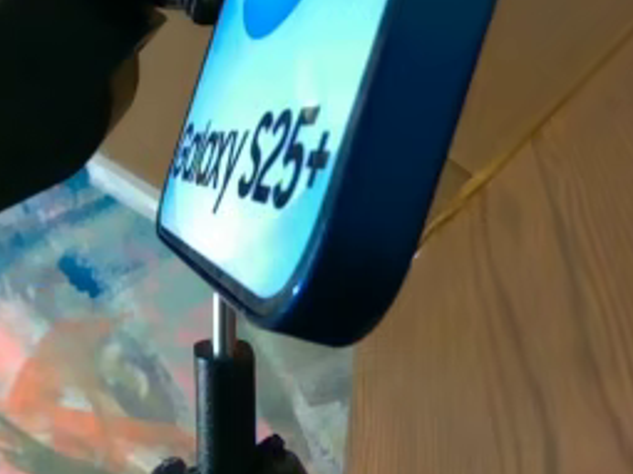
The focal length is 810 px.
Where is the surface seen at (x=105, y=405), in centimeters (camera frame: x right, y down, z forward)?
(-27.2, 21.7, 101.1)

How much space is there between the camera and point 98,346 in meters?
0.962

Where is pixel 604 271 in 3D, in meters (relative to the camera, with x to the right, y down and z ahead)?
(0.178, 0.022, 0.536)

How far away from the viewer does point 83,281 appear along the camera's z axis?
911 mm

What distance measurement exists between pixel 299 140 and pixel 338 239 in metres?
0.013

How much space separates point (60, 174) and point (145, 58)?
56.2cm

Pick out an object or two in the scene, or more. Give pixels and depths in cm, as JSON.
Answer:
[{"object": "charger", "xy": [219, 390], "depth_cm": 8.9}]

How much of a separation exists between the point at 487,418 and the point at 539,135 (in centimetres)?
28.9

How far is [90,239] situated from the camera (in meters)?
0.880

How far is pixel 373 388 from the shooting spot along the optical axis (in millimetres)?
734

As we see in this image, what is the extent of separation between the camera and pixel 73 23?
205 millimetres

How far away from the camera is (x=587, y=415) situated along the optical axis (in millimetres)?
470

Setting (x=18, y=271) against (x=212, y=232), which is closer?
(x=212, y=232)

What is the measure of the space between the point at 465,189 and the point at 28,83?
622 millimetres

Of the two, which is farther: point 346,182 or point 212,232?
point 212,232

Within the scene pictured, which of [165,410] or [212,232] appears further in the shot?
[165,410]

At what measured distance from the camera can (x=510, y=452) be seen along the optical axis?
51.1 cm

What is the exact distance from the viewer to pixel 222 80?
11.1cm
